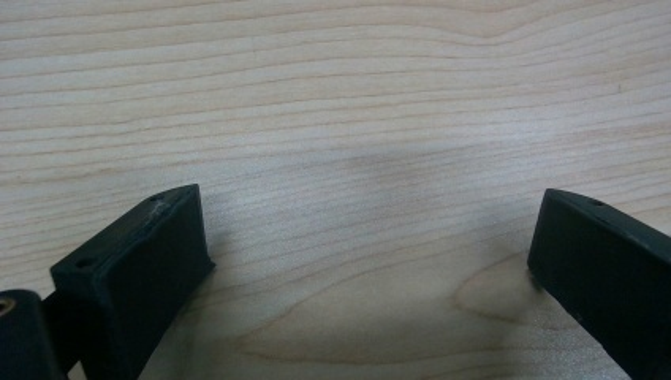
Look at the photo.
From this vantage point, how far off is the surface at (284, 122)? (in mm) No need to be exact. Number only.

118

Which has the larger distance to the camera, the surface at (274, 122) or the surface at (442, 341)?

surface at (274, 122)

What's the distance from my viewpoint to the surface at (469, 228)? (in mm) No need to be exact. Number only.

101

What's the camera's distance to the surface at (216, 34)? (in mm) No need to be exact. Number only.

135

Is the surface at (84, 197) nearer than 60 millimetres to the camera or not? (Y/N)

N.

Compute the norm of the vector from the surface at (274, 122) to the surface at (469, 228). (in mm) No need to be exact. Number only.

71

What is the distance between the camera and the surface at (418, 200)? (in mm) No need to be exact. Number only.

105

